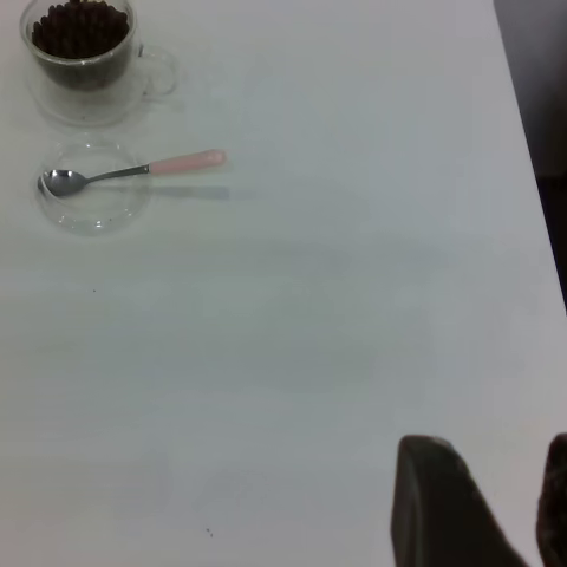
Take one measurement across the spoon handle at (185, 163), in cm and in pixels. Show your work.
Physical span ≈ 6.0 cm
Opposite edges: (150, 171), (224, 155)
Span in the image = sqrt((224 - 150)^2 + (171 - 155)^2) = 76 px
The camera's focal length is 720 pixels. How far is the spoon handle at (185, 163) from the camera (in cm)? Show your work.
Depth = focal length * physical span / span in the image = 720 * 6.0 / 76 = 56.8 cm
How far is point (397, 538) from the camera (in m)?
0.121
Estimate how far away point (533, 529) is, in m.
0.449
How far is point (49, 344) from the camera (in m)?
0.506
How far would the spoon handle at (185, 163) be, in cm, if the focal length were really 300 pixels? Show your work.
Depth = focal length * physical span / span in the image = 300 * 6.0 / 76 = 23.7 cm
